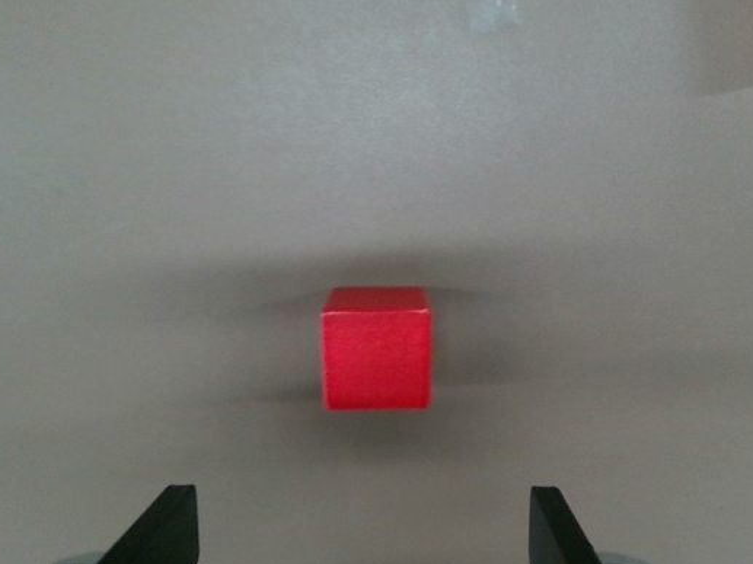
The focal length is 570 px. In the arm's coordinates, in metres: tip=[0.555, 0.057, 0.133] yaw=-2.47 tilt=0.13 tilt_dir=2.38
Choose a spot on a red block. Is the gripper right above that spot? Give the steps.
Red block: pixel (375, 327)
Going straight down, the gripper lands at: (374, 381)
Gap right in the picture ≈ 0.001 m
Gap up in the picture ≈ 0.025 m
Picture right, in the arm's axes = (cos(yaw), sin(yaw)) = (cos(-2.47), sin(-2.47)) = (-0.783, -0.622)
Picture up, in the arm's axes = (-sin(yaw), cos(yaw)) = (0.622, -0.783)
Move = gap right × picture right + gap up × picture up = 0.001 × (-0.783, -0.622) + 0.025 × (0.622, -0.783) = (0.015, -0.020) m
Goal = tip + move = (0.555, 0.057) + (0.015, -0.020) = (0.570, 0.037) m
Length of the move = √(0.015² + (-0.020)²) = 0.025 m
Lined up (within 0.02 m)? 0.025 ≥ 0.02, so no
